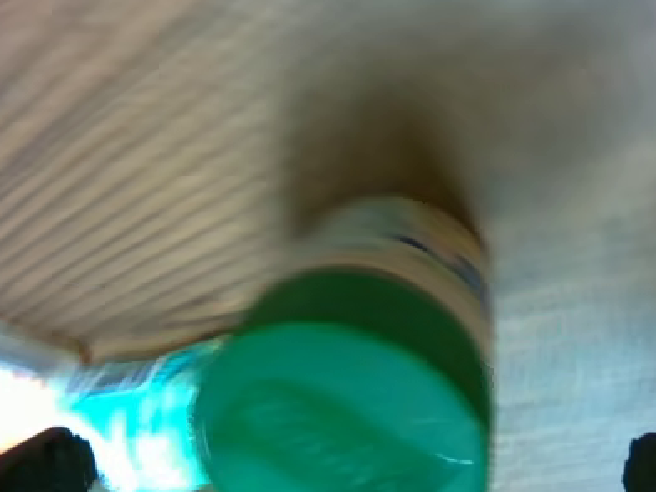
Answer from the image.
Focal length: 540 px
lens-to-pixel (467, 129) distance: 16.0cm.
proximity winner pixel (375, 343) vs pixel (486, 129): Pixel (375, 343).
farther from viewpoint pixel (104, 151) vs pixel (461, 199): Pixel (104, 151).
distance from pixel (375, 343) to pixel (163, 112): 12.4cm.
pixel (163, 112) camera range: 18.6cm.
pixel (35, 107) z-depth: 19.9cm.
